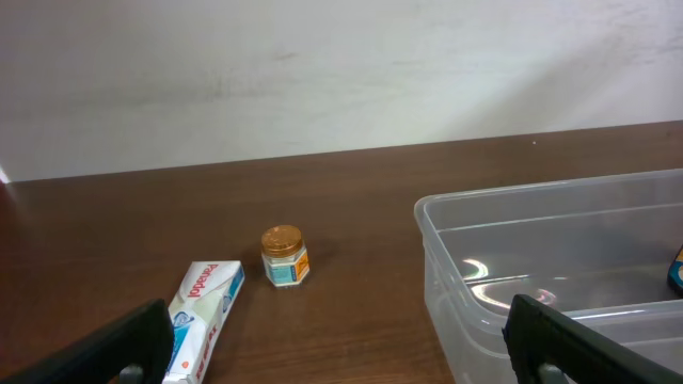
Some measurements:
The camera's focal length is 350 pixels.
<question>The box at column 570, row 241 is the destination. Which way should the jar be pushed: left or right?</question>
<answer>Right.</answer>
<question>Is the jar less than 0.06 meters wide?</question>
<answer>Yes.</answer>
